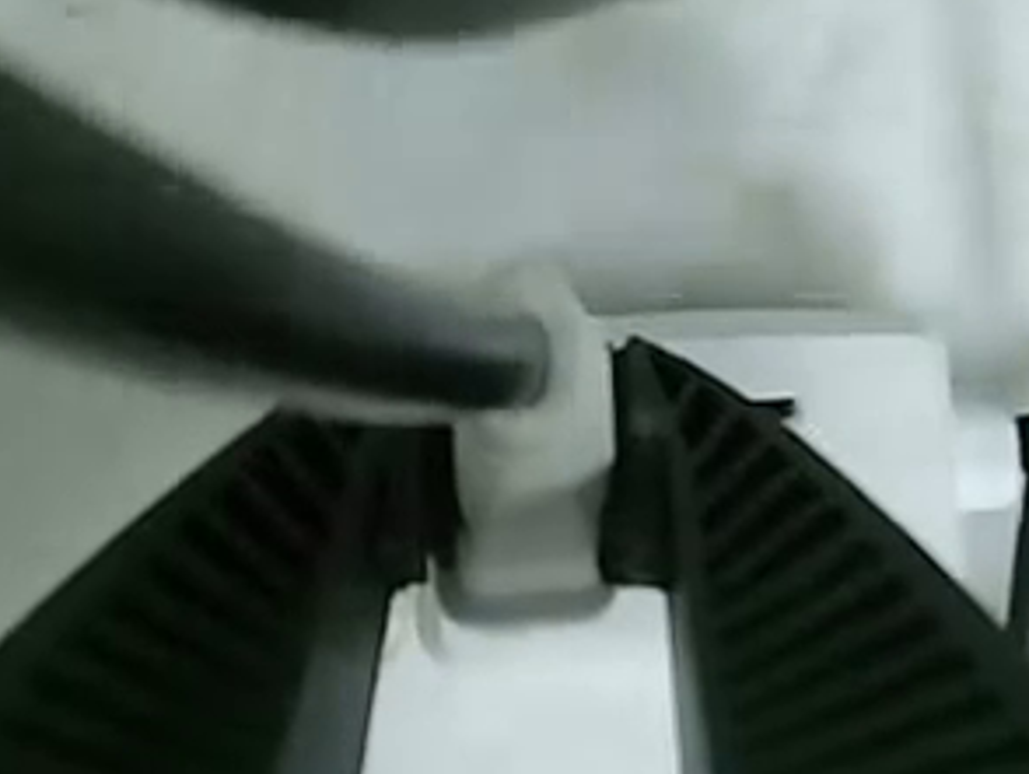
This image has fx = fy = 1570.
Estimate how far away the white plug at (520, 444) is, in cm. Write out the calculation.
Actual size ≈ 1.3 cm
Endpoints: (453, 443), (614, 447)
Size in pixels = √((614 - 453)² + (447 - 443)²) = 161 px
Depth = focal length × actual size / size in pixels = 1570 × 1.3 / 161 = 12.7 cm
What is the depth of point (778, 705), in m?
0.092
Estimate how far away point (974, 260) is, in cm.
13.9
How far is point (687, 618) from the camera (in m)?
0.100
